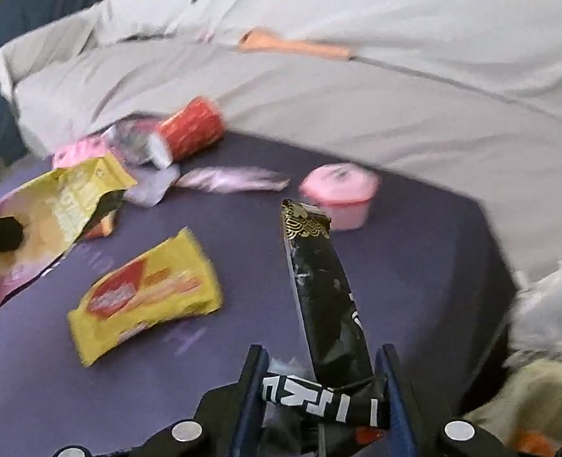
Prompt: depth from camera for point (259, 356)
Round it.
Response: The z-distance from the camera to point (259, 356) is 11cm.

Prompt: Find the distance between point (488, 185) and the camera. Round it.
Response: Point (488, 185) lies at roughly 47cm from the camera.

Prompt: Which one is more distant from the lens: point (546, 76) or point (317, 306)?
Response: Comparing point (317, 306) and point (546, 76), the more distant object is point (546, 76).

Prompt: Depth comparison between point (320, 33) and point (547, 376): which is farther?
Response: Between point (320, 33) and point (547, 376), the more distant from the lens is point (320, 33).

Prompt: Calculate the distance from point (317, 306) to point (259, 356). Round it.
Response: Going straight from point (317, 306) to point (259, 356) covers 2cm.

